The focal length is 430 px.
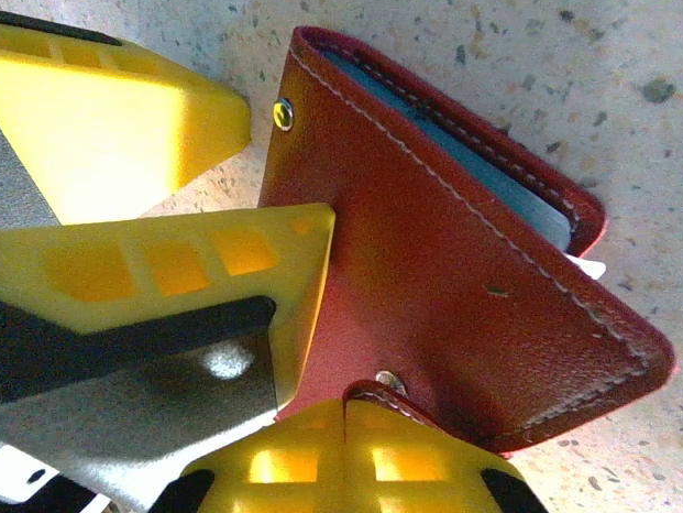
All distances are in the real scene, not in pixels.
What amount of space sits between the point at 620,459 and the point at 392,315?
5.9 cm

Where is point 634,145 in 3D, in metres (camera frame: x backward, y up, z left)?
(-0.066, 0.017, -0.045)

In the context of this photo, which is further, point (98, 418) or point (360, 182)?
point (360, 182)

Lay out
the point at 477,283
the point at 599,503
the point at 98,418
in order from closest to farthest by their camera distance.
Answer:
1. the point at 98,418
2. the point at 477,283
3. the point at 599,503

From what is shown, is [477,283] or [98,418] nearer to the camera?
[98,418]

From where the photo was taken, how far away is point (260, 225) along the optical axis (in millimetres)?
77

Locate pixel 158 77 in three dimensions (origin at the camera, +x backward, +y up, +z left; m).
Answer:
(-0.104, 0.043, 0.044)

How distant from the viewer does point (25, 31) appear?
95 mm

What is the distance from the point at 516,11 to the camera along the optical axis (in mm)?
68

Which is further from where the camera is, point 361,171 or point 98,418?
point 361,171

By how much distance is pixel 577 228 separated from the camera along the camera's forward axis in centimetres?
7.3

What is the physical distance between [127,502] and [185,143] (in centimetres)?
8.5

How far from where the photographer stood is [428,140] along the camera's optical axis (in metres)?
0.071

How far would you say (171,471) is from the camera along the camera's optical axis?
0.250 feet

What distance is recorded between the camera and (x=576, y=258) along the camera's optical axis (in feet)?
0.246

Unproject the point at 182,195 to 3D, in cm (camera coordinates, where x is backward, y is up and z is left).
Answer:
(-16.4, 2.3, 6.1)

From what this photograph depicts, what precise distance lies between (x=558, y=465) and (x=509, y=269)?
6.7cm

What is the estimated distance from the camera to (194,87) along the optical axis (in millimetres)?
108

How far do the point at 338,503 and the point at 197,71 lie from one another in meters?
0.119

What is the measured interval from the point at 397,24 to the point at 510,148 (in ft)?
0.105

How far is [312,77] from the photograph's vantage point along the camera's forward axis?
0.273 feet

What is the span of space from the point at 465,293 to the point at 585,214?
0.077 ft

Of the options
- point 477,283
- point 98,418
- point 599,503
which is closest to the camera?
point 98,418
